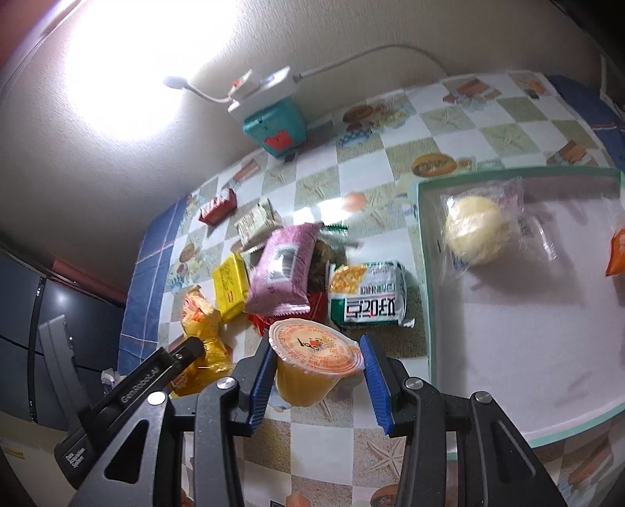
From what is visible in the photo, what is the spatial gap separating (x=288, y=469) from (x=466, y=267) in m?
0.255

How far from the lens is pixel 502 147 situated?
18.3 cm

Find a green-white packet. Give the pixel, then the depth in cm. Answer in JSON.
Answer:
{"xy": [367, 296], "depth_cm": 18.8}

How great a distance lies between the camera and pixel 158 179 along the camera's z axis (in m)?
0.464

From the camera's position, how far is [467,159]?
0.204 m

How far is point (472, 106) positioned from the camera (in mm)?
217

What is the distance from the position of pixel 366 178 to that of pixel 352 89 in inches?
7.70

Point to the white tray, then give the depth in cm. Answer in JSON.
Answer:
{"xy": [508, 351], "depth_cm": 13.4}

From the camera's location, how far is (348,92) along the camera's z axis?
0.310 metres

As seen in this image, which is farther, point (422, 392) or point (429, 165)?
point (429, 165)

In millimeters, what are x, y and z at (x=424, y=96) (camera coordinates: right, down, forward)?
(161, -268, 259)

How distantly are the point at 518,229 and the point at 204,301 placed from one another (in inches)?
13.59

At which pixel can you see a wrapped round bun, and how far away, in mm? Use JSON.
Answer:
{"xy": [477, 230], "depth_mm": 145}

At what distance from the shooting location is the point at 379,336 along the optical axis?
196 mm

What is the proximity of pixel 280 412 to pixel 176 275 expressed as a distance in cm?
32.8

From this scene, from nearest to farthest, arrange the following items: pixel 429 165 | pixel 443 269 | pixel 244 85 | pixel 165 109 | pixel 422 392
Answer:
1. pixel 422 392
2. pixel 443 269
3. pixel 429 165
4. pixel 244 85
5. pixel 165 109

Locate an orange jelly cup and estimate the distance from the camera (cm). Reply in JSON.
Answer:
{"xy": [313, 359], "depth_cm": 9.2}

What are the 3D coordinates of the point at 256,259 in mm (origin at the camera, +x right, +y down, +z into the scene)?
(-76, -20, 301)

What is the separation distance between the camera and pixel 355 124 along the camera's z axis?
0.309 m

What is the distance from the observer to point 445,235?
178 millimetres

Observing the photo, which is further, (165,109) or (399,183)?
(165,109)
